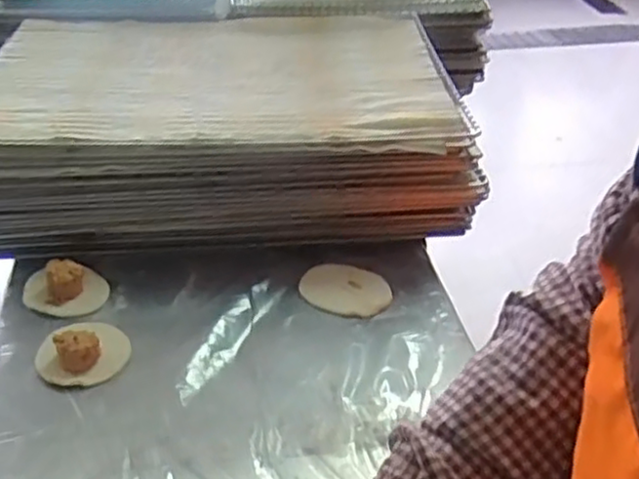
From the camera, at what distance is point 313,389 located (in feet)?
2.226

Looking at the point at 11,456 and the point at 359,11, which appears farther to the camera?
the point at 359,11

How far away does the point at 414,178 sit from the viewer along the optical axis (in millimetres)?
816

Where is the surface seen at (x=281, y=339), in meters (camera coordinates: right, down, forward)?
(-0.040, 0.101, 0.721)

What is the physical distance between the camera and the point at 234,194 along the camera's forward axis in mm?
794

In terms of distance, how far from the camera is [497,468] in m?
0.391

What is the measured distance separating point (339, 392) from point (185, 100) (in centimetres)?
39.7

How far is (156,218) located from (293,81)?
26.5 cm

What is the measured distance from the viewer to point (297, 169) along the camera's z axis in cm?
78.9

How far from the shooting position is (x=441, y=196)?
831 millimetres

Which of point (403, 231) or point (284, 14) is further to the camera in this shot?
point (284, 14)

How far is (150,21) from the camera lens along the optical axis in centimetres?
102.9

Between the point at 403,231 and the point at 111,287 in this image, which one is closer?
the point at 111,287

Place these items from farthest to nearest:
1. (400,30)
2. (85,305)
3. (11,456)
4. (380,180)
(400,30)
(380,180)
(85,305)
(11,456)

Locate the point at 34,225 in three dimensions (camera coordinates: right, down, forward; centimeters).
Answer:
(-32.4, -1.6, 76.8)

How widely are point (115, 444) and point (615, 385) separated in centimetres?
45.7

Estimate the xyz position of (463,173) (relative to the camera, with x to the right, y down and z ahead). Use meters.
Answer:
(0.160, -0.075, 0.822)

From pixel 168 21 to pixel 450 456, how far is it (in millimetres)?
833

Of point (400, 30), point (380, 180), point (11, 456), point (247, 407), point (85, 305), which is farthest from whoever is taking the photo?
point (400, 30)

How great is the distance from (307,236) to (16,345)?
0.346 meters

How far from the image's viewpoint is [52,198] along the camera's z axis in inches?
29.62

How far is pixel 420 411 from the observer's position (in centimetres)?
65.0

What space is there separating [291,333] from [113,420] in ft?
0.653
